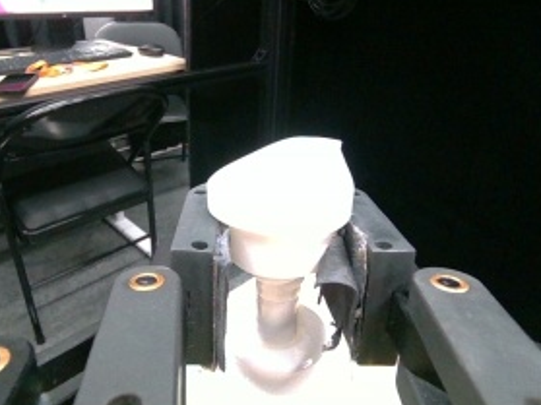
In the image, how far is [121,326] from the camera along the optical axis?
2.36 inches

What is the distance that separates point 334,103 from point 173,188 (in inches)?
41.54

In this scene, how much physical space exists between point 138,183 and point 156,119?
0.215 m

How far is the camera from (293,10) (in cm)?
124.6

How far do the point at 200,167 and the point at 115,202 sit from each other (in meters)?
0.317

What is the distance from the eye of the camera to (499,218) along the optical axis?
1.139 metres

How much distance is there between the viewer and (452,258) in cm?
126.7

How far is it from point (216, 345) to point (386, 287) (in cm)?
3.6

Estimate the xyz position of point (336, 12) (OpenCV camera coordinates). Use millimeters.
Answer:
(187, -550, 1219)

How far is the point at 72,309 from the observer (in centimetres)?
132.6

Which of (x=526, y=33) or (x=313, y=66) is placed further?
(x=313, y=66)

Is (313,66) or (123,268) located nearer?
(313,66)

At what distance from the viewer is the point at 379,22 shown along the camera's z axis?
3.783 feet

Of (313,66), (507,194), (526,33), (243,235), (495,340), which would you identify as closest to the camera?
(495,340)

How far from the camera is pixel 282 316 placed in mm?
103

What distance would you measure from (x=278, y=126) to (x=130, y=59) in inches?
20.42

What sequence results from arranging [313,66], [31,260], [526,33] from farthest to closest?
[31,260]
[313,66]
[526,33]

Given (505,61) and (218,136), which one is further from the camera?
(218,136)

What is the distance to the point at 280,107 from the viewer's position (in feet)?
4.478

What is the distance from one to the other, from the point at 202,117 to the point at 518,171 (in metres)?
0.869

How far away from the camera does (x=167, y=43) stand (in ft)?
6.486

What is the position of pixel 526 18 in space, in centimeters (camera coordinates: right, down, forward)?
(55.1, -40.0, 94.3)

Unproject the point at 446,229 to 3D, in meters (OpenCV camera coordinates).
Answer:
(0.501, 0.077, 1.246)
